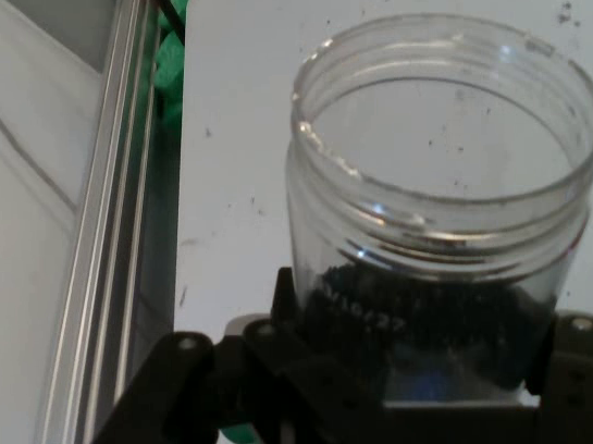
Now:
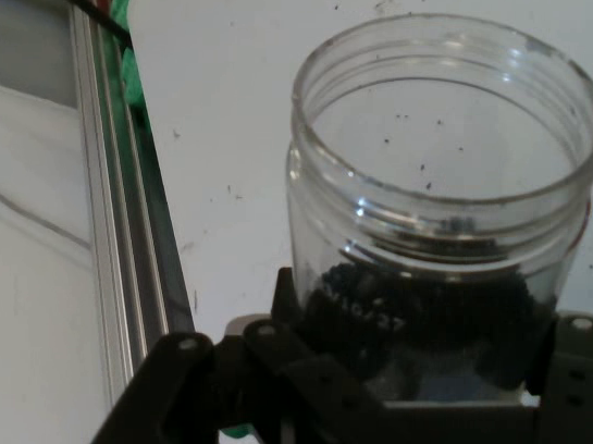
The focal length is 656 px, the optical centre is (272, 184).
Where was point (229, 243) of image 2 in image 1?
[236, 253]
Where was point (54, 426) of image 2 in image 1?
out of view
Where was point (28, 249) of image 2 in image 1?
[16, 193]
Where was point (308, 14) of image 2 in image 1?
hidden
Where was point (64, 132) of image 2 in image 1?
[82, 91]
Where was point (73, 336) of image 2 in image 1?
[32, 293]
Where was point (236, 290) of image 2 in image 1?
[232, 301]
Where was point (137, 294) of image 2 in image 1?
[112, 272]
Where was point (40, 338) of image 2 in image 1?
[1, 285]
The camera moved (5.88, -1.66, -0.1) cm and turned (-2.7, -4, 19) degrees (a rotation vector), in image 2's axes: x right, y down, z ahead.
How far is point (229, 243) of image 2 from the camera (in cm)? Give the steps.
Same point in image 1: (236, 253)
Lens distortion: small
Without the rotation = (236, 253) rotated by (2.7, 4, -19) degrees = (300, 223)
Disparity in x = 300 − 229 = 71 px
Pixels from centre = 300 − 272 = 28 px
Depth = (focal length × move right − pixels from centre × move ahead) ÷ disparity = (656 × 5.88 − 28 × (-0.1)) ÷ 71 = (3857.28 − (-2.8)) ÷ 71 = 3860.08 ÷ 71 = 54.4 cm
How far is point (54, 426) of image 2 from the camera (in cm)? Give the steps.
Same point in image 1: out of view, so can't triangulate
Estimated depth ≈ 64.5 cm
